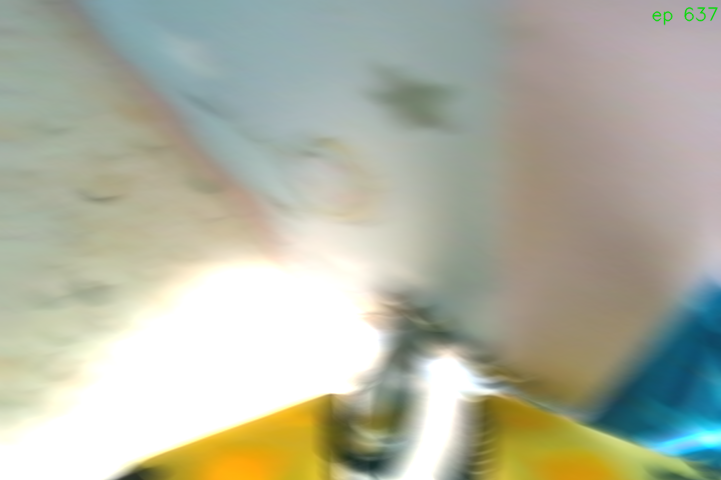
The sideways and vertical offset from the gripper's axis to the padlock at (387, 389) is 0.004 meters left and 0.006 meters up.
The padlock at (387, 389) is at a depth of 0.092 meters.
